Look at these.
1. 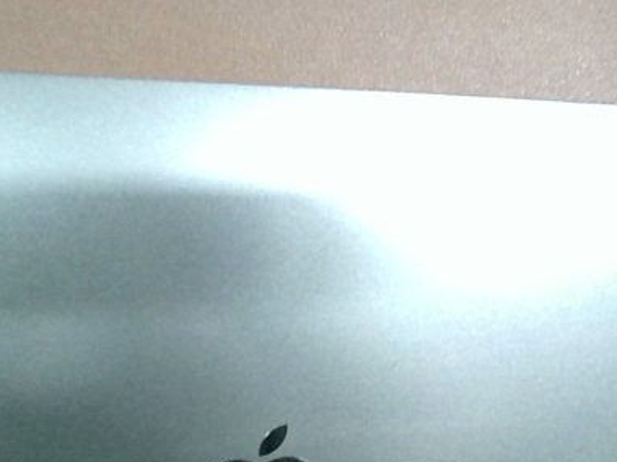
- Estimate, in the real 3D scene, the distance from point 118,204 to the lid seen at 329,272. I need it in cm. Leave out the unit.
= 5.5
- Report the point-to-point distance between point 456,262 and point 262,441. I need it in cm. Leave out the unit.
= 7.2
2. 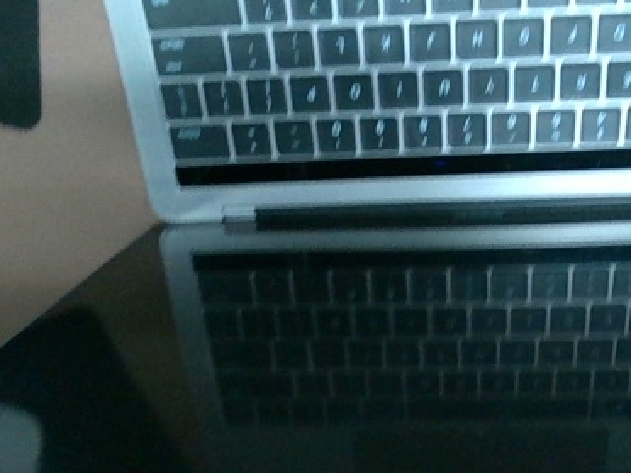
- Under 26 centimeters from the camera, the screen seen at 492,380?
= yes
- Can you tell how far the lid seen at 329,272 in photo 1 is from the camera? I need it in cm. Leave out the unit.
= 16.6
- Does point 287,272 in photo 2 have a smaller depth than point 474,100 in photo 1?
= no
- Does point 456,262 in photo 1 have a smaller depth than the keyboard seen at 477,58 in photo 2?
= yes
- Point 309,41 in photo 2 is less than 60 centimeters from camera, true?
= yes
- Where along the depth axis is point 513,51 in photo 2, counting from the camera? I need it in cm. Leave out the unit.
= 26.5
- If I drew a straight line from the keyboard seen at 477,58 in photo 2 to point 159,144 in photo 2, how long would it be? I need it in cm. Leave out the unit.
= 14.4
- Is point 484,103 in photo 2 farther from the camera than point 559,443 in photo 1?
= yes
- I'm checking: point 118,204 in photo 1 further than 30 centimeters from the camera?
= no
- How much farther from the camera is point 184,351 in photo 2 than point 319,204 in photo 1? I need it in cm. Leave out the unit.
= 3.6
